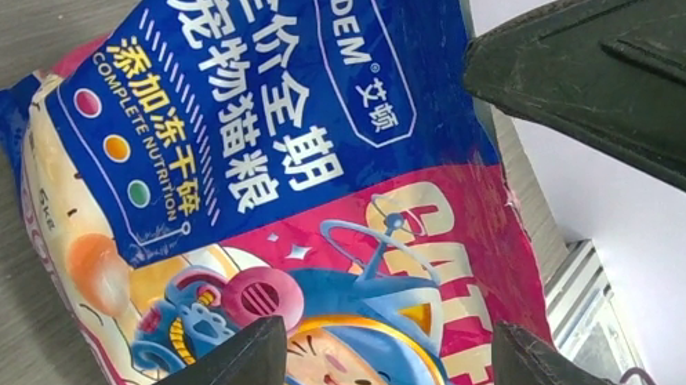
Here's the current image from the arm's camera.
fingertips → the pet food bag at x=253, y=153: 10 cm.
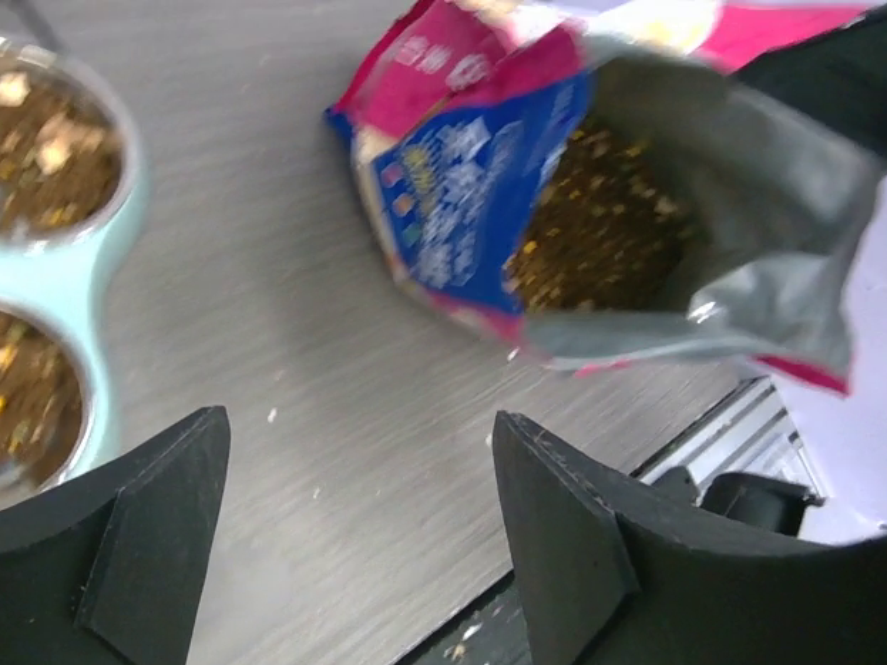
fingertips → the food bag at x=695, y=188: 36 cm.
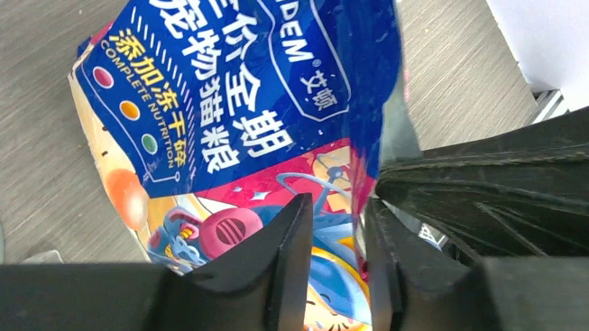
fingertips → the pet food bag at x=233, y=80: 6 cm.
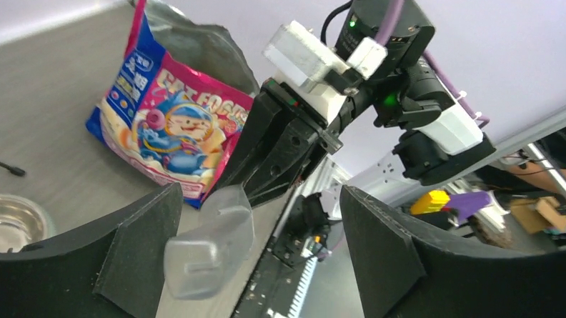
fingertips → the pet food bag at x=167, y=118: 38 cm.
